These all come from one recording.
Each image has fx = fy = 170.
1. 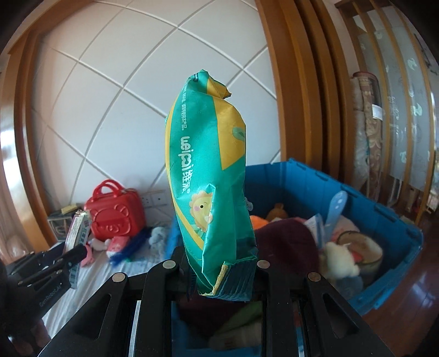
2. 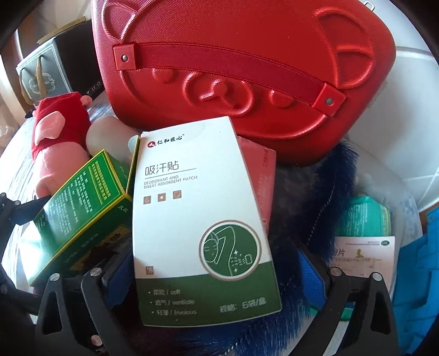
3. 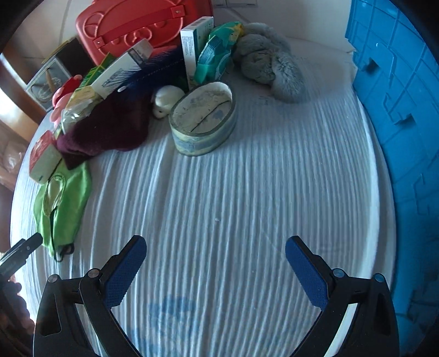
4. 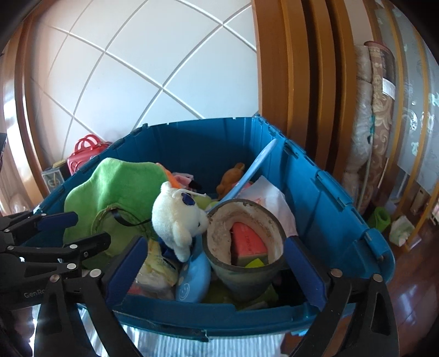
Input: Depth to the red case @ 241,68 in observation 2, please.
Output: Approx. 10.8 cm
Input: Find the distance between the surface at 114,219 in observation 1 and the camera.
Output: Approx. 66.4 cm
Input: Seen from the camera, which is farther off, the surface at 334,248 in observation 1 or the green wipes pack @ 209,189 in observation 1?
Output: The surface at 334,248 in observation 1
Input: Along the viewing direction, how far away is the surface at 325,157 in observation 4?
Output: Approx. 69.2 cm
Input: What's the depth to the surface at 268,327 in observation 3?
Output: Approx. 13.7 cm
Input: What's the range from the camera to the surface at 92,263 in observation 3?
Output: Approx. 18.0 cm
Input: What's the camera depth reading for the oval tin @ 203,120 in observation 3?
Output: Approx. 22.8 cm
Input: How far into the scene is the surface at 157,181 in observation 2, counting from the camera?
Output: Approx. 10.1 cm
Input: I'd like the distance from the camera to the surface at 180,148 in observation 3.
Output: Approx. 20.6 cm
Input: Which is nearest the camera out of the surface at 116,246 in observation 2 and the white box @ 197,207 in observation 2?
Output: The white box @ 197,207 in observation 2
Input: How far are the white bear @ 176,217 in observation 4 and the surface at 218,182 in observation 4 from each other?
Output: Approx. 52.3 cm
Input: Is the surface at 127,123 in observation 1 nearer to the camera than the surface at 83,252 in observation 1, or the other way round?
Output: The surface at 83,252 in observation 1
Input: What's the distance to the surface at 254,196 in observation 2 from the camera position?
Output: Approx. 9.3 cm
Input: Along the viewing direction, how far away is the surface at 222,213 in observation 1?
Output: Approx. 6.7 cm
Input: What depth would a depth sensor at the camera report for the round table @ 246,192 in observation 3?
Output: Approx. 19.1 cm
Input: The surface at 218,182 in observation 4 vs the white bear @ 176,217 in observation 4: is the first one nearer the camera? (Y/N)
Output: N
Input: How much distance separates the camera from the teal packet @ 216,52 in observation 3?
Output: Approx. 16.0 cm
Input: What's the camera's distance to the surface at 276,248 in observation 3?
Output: Approx. 16.7 cm
